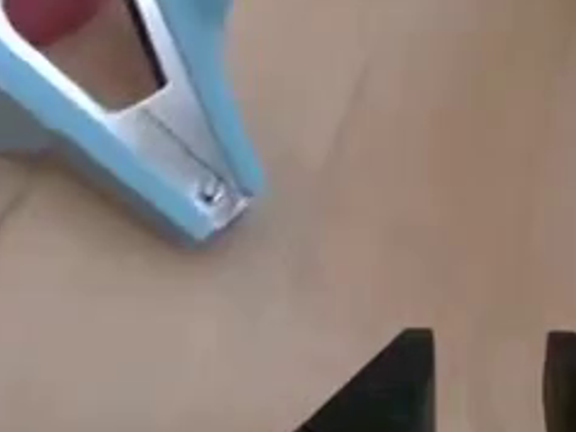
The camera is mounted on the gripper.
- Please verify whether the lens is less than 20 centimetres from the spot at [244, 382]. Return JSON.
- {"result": true}
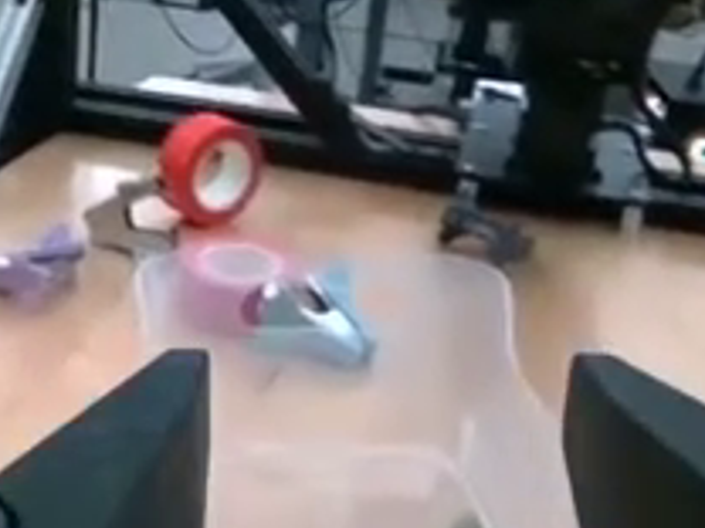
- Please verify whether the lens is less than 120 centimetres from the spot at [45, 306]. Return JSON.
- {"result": true}
